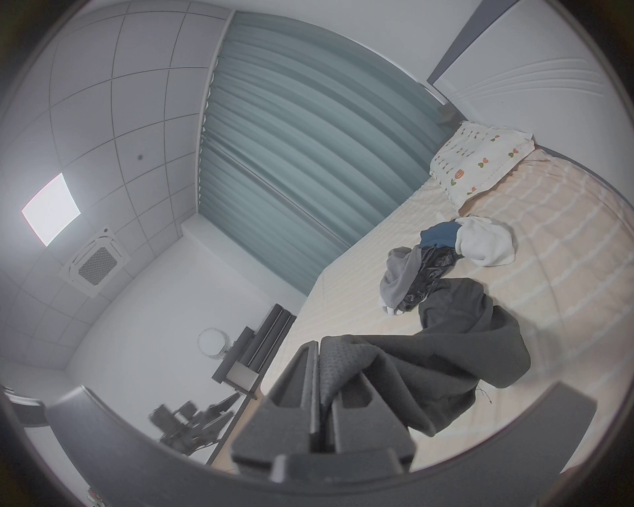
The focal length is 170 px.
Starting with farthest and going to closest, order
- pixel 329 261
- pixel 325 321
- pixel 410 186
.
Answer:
pixel 329 261, pixel 410 186, pixel 325 321

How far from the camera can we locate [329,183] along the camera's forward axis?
1699mm

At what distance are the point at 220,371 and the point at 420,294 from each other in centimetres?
283.4

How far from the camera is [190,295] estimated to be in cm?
264.0

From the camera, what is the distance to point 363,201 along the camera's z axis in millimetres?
1675

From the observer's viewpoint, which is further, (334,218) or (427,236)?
(334,218)

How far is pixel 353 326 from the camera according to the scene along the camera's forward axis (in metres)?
0.765

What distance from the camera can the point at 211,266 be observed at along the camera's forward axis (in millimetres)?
3046

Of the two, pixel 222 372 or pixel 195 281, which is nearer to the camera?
pixel 222 372

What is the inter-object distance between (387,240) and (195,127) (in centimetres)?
268.9

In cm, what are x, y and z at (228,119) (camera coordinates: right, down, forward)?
(-104.6, -159.5, 157.5)

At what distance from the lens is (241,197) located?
231.6 centimetres

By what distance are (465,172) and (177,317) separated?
150.38 inches

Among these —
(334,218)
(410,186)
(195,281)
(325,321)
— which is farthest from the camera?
(195,281)

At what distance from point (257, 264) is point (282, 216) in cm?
133.4

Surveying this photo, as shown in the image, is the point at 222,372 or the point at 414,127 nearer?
the point at 414,127

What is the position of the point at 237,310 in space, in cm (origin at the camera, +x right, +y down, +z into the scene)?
(-146.1, 104.0, 292.2)

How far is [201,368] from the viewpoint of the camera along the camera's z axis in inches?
86.10

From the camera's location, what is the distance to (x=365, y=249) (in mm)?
1313

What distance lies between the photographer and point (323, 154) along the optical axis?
1519 millimetres

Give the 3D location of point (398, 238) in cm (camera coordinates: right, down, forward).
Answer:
(47.9, -9.0, 94.0)

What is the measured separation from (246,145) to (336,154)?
110.0 centimetres

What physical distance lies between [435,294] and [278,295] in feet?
9.622
